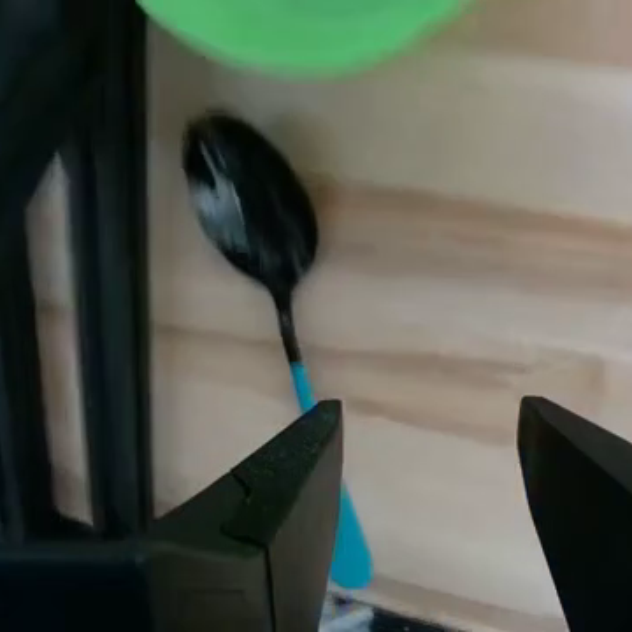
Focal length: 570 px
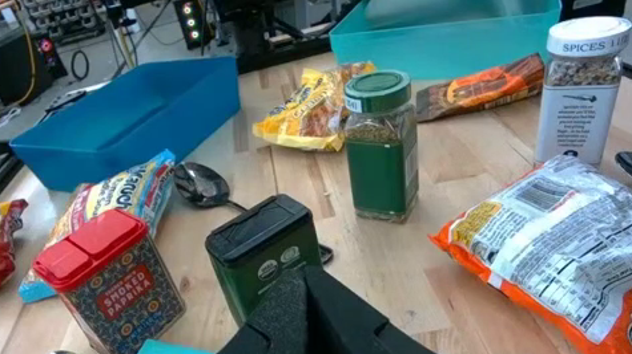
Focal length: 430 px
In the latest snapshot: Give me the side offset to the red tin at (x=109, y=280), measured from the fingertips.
101 mm to the left, roughly.
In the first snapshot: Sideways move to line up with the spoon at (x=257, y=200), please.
About 51 mm to the left.
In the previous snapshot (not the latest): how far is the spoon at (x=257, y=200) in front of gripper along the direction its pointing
About 95 mm along the axis.
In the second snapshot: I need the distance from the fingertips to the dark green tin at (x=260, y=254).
approx 120 mm
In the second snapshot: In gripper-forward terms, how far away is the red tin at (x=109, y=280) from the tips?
About 132 mm, forward only.
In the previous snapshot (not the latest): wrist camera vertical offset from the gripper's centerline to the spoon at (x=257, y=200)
A correction of 28 mm up.
